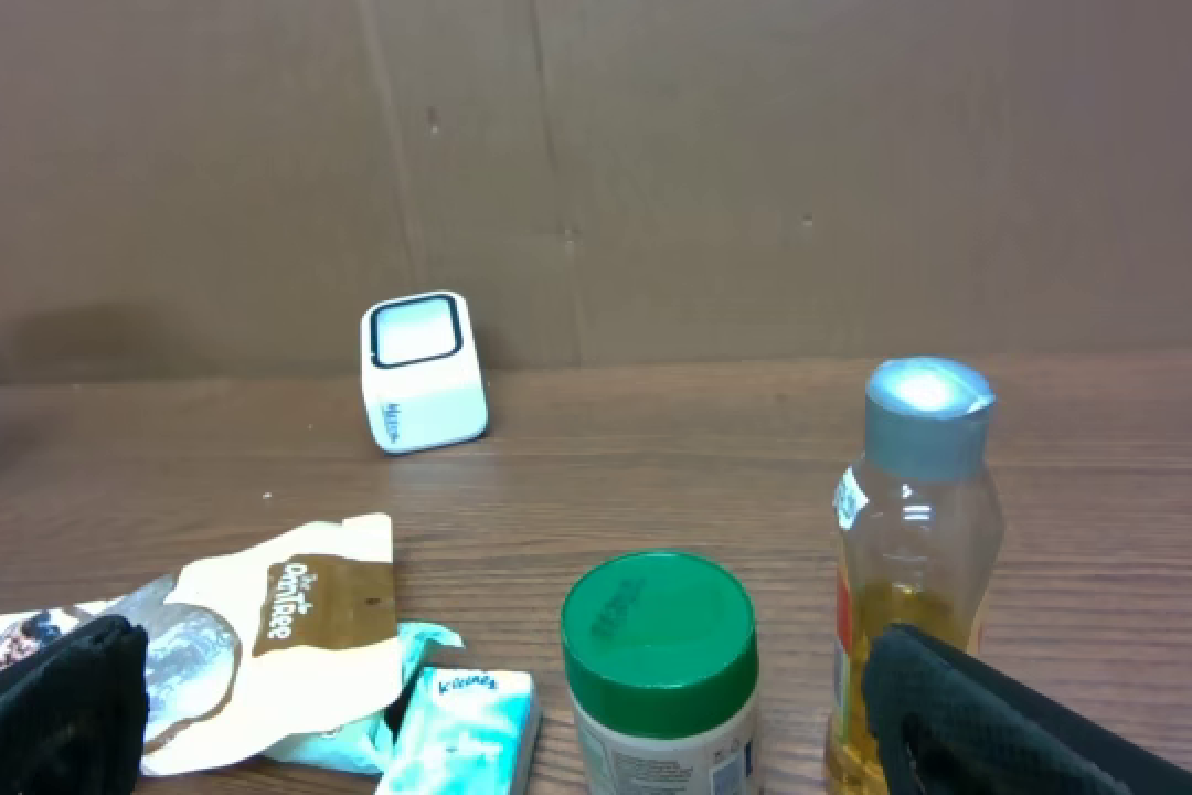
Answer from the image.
[request] distance the green-lidded jar at (x=658, y=615) and the white barcode scanner at (x=424, y=389)
Answer in cm. Round it.
[reply] 33
[request] Is the breadth of the white barcode scanner at (x=424, y=389) smaller than 4cm? Answer yes or no.
[reply] No
[request] How far is the white barcode scanner at (x=424, y=389) from me, looking through this camera? Answer in cm. Round it.
[reply] 54
[request] Say the depth of the green-lidded jar at (x=658, y=615). Answer in cm. Round it.
[reply] 24
